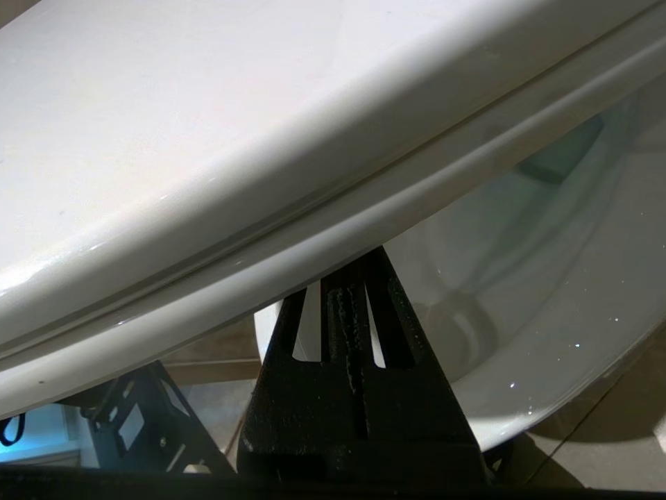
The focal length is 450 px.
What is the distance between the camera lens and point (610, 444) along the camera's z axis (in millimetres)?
601

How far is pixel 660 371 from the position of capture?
570 mm

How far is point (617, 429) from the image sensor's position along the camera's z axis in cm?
59.7

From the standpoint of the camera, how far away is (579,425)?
2.064 ft

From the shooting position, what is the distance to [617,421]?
59.9 centimetres
